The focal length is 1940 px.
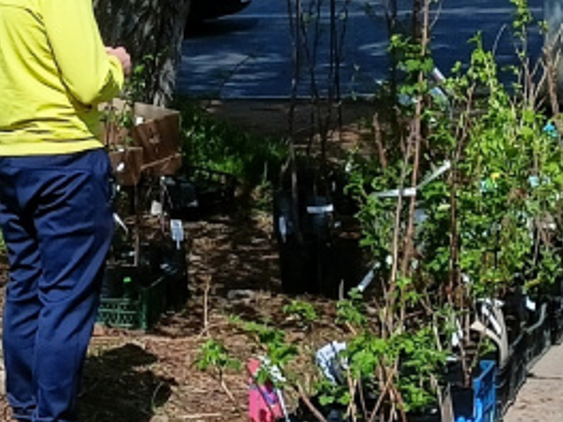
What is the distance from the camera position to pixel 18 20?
17.9 ft

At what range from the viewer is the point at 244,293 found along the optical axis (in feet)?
27.4

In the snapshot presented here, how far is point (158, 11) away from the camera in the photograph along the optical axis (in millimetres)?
9962

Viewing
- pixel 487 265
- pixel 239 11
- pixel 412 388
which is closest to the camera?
pixel 412 388

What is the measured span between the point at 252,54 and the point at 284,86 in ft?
7.94

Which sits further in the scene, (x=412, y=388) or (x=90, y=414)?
(x=90, y=414)

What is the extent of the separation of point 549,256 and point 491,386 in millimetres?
693

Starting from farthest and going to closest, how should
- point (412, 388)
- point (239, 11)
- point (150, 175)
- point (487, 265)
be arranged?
point (239, 11)
point (150, 175)
point (487, 265)
point (412, 388)

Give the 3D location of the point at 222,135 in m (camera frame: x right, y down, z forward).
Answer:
(-0.33, -0.43, 11.01)

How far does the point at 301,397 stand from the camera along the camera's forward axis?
211 inches

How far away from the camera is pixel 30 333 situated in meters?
5.76

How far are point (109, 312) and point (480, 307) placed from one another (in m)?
1.81

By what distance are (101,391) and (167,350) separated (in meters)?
0.64

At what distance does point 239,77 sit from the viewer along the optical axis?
16.0m

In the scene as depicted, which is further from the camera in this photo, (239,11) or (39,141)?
(239,11)

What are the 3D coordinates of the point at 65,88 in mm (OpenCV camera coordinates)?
(-619, -350, 5525)

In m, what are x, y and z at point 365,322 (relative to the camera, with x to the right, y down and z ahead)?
(0.24, 0.32, 5.71)

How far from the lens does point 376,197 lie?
6.30 m

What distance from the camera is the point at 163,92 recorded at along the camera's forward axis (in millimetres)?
10150

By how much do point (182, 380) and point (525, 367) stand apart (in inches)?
47.4

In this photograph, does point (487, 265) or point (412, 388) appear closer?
point (412, 388)

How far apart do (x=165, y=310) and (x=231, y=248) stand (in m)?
1.35

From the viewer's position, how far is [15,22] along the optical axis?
5466mm
